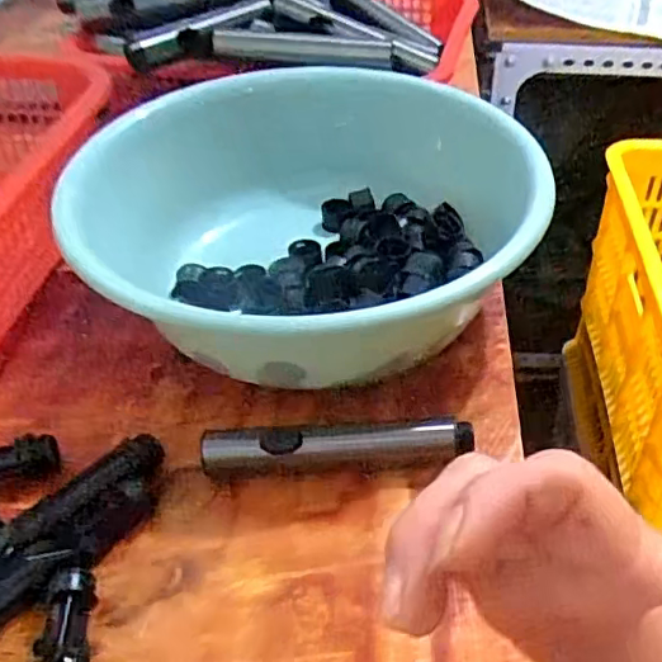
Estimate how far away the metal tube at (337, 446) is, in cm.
40.2
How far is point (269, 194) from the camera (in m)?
0.438
